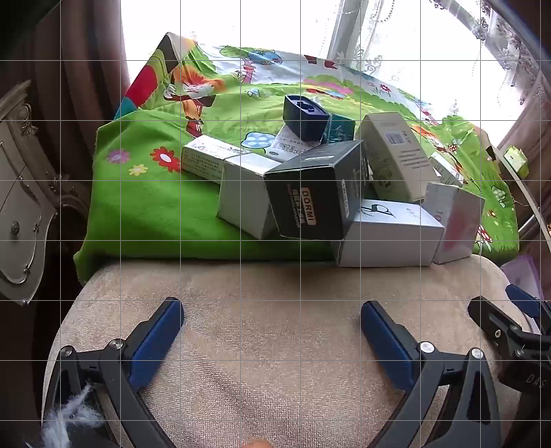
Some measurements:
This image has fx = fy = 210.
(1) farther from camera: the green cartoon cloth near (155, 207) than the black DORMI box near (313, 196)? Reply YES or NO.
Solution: YES
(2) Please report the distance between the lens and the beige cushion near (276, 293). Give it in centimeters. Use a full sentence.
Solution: Looking through the camera, the beige cushion near (276, 293) is about 11.6 cm away.
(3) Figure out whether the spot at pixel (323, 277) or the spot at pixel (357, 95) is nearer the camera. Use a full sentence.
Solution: Checking the spot at pixel (357, 95) against the spot at pixel (323, 277), the one with less depth is the spot at pixel (323, 277).
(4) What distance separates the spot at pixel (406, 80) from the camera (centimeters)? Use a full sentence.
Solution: The distance between the lens and the spot at pixel (406, 80) is 47.4 cm.
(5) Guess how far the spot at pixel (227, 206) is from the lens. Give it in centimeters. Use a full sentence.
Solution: The range from the camera to the spot at pixel (227, 206) is 14.1 cm.
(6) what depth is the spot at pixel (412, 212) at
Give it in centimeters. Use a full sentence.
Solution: The depth at the spot at pixel (412, 212) is 13.4 cm.
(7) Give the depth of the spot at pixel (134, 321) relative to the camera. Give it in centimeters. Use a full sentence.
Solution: The camera sees the spot at pixel (134, 321) at a depth of 9.1 cm.
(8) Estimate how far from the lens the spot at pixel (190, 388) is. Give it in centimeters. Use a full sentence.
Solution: The estimated depth of the spot at pixel (190, 388) from the camera is 6.5 cm.
